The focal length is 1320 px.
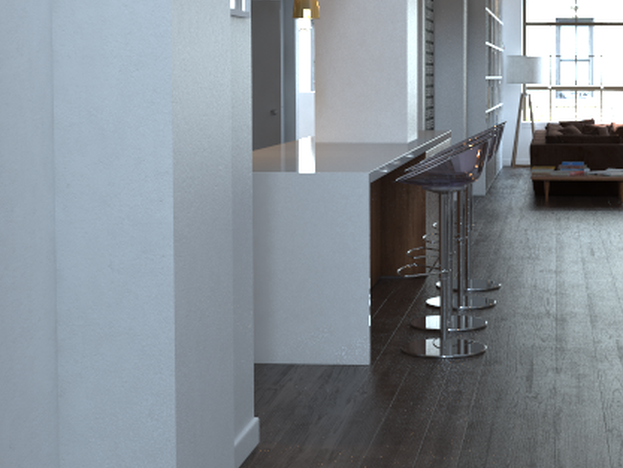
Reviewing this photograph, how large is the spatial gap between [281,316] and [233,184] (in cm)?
171

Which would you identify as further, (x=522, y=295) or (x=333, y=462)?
(x=522, y=295)

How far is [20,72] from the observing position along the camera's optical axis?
320 centimetres

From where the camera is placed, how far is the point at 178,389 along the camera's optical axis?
136 inches

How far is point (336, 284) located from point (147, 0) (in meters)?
2.80

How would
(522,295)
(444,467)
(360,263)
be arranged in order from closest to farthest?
(444,467), (360,263), (522,295)

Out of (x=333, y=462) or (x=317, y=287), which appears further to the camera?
(x=317, y=287)

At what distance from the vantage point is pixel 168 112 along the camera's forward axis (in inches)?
132

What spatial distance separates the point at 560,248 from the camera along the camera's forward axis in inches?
385

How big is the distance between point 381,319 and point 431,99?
247 inches

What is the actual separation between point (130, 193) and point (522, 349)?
3250 mm

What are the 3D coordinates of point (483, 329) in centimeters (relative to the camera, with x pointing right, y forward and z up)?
(87, 674, -49)

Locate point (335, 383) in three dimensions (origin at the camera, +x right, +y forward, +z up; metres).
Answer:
(0.11, 5.64, -0.62)

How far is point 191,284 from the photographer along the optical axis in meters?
3.57

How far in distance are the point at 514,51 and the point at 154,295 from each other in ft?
52.3

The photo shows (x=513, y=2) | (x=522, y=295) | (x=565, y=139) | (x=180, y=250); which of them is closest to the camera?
(x=180, y=250)

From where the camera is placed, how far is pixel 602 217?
11896 mm

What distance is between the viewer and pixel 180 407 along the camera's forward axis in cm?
348

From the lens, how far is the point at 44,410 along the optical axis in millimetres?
3402

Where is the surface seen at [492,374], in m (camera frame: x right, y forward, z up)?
(0.78, 5.73, -0.61)

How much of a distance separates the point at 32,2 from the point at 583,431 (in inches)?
102

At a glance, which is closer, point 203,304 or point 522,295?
point 203,304

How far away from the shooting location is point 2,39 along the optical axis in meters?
3.10
